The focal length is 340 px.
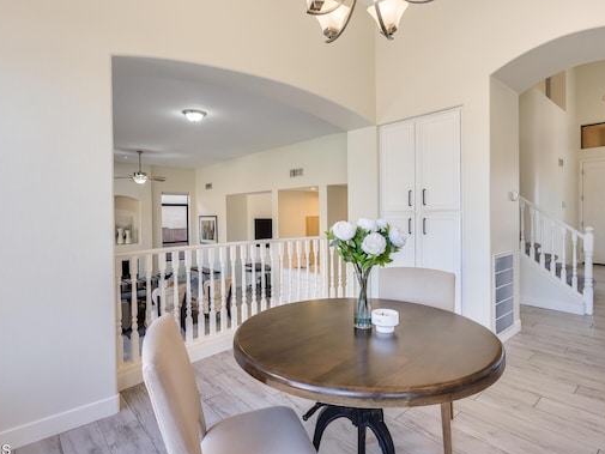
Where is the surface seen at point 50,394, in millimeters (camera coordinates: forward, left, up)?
(2007, 1434, -955)

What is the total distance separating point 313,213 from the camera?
8.46 m

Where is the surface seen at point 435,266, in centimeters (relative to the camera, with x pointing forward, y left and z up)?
(343, -134, -40)

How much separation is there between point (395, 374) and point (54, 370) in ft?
6.51

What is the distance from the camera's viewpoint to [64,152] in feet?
6.56

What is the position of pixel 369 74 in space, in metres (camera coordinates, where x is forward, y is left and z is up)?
(3.72, -0.75, 1.69)

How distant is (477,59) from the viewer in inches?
119

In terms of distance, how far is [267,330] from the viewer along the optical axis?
149 centimetres

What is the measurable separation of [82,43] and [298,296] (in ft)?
9.33

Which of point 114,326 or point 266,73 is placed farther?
point 266,73

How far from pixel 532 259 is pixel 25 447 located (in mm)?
5187

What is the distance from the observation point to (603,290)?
16.7 ft

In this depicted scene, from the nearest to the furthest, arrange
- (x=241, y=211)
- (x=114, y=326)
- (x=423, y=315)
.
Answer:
1. (x=423, y=315)
2. (x=114, y=326)
3. (x=241, y=211)

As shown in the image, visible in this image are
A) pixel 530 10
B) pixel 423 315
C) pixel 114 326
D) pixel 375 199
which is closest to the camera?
pixel 423 315

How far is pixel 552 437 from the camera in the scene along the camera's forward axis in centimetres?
187

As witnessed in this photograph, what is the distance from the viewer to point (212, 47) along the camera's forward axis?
252 centimetres

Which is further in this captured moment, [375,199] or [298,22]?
[375,199]

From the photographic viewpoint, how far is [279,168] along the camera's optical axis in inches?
282

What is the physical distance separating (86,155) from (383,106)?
2906 mm

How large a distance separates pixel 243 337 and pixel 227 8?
2458 mm

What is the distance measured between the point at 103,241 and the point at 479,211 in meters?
3.00

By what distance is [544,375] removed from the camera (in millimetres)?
2554

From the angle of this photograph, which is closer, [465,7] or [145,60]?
[145,60]
